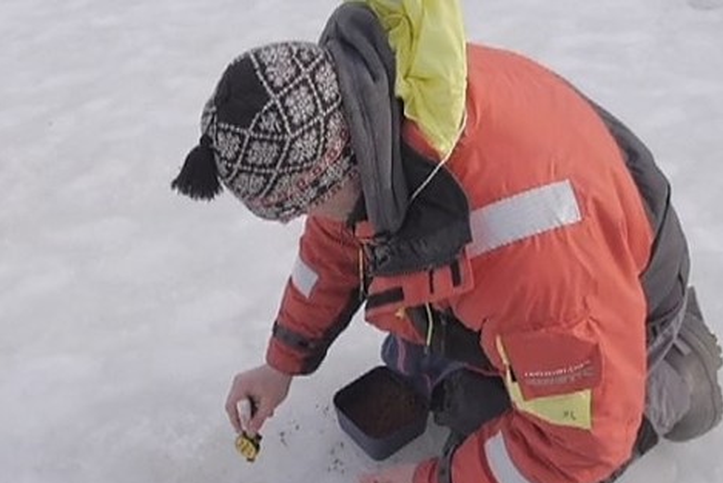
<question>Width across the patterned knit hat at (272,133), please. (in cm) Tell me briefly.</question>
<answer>roughly 21 centimetres</answer>
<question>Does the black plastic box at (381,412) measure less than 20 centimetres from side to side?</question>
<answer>yes</answer>
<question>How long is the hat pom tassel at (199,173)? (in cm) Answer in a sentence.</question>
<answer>I make the hat pom tassel at (199,173) about 8 centimetres.</answer>
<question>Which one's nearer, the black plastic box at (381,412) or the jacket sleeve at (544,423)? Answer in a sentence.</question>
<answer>The jacket sleeve sits closer.</answer>
